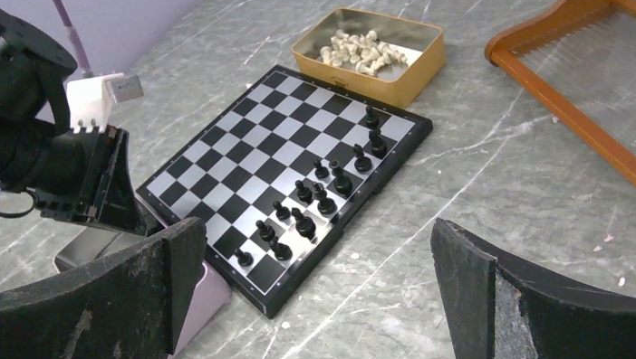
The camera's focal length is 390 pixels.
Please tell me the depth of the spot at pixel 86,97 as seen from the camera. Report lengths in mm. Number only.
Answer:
387
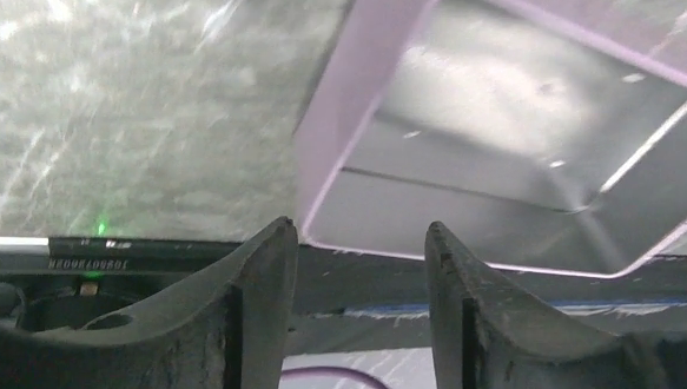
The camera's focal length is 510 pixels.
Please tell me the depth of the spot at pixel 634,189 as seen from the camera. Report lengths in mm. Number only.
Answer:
273
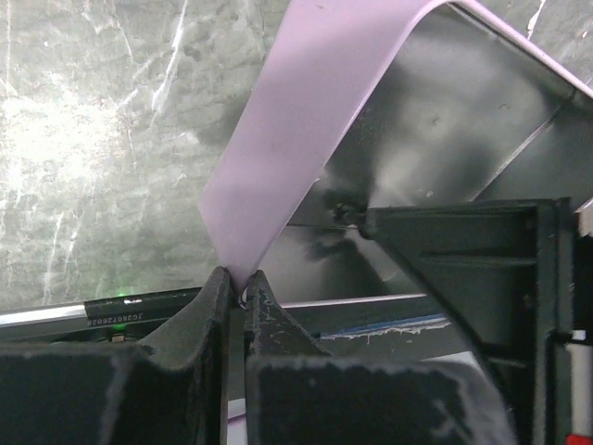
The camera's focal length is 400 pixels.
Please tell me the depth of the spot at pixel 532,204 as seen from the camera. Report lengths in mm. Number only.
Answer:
160
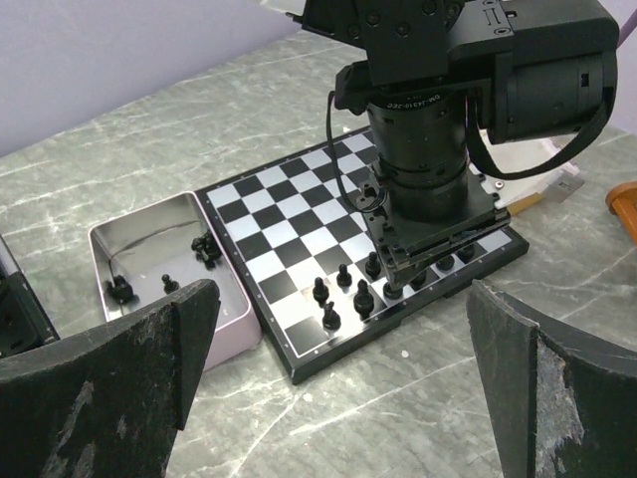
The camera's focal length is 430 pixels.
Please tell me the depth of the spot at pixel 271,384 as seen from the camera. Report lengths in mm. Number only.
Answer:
386
